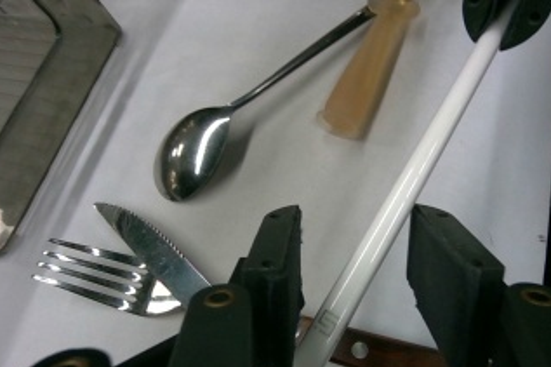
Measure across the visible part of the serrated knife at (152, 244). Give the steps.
True span ≈ 1.4 cm
Endpoints: (139, 258), (162, 235)
Apparent span = √((162 − 139)² + (258 − 235)²) = 33 px
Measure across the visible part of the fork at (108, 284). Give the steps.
True span ≈ 2.2 cm
Endpoints: (102, 302), (119, 254)
Apparent span = √((119 − 102)² + (302 − 254)²) = 51 px
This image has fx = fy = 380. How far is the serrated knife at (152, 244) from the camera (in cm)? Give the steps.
Distance from the camera = focal length × true span / apparent span = 380 × 1.4 / 33 = 16.1 cm
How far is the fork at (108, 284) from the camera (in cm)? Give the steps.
Distance from the camera = focal length × true span / apparent span = 380 × 2.2 / 51 = 16.4 cm
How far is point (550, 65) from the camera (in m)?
0.179
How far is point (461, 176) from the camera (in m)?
0.166
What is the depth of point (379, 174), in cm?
17.3
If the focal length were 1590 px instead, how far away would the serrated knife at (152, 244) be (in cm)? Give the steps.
Distance from the camera = focal length × true span / apparent span = 1590 × 1.4 / 33 = 67.5 cm
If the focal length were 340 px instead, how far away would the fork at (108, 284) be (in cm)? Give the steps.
Distance from the camera = focal length × true span / apparent span = 340 × 2.2 / 51 = 14.7 cm
